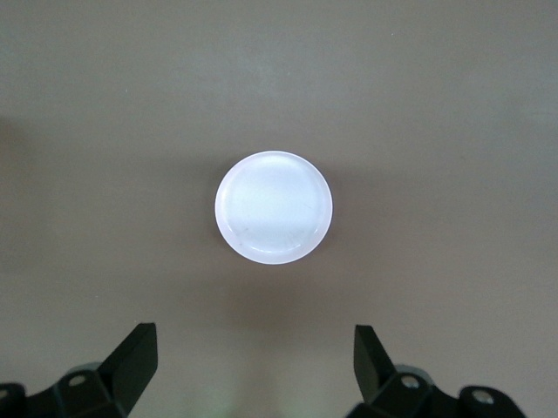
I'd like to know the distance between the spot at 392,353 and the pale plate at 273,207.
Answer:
358 millimeters
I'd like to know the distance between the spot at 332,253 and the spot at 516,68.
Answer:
402 millimeters
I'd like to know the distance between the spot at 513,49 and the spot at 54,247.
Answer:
788 millimeters
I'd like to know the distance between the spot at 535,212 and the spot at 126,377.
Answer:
662 millimeters
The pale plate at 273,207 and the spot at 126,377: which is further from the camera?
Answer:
the pale plate at 273,207
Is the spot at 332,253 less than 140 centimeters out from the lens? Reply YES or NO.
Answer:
YES
